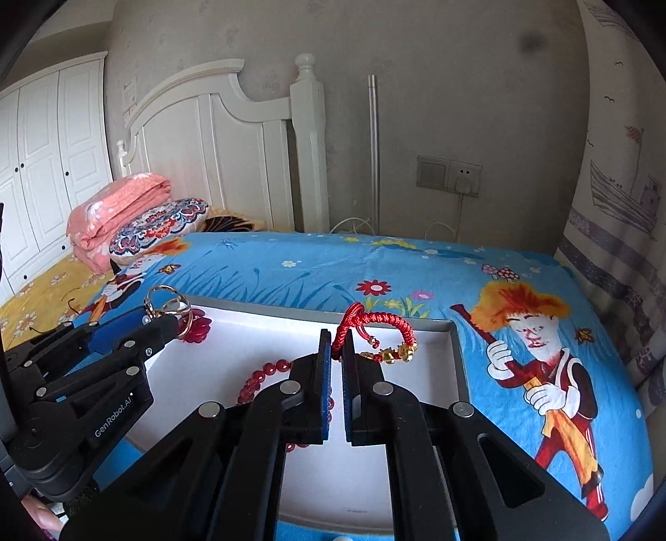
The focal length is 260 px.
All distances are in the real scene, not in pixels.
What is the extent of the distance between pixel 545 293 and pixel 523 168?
1.364 ft

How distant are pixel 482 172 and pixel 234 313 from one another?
2.123ft

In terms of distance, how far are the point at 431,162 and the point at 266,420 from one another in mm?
689

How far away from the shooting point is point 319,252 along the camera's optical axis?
381mm

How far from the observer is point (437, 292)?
294mm

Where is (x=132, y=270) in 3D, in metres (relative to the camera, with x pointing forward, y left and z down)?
(0.364, 0.373, -0.008)

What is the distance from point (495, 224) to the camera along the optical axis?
599 millimetres

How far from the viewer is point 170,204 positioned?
0.74 m

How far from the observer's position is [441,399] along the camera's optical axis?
17.2 centimetres

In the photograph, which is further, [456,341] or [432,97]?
[432,97]

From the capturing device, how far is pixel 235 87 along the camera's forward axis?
0.65 m

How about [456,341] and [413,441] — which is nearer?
[413,441]

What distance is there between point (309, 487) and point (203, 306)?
210 millimetres

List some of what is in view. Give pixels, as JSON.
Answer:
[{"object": "red braided bracelet", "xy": [375, 329]}]

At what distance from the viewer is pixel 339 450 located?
148mm

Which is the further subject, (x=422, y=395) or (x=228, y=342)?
(x=228, y=342)

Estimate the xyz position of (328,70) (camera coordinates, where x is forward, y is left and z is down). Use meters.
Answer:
(0.557, 0.018, -0.582)

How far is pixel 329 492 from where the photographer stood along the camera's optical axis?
0.12 metres
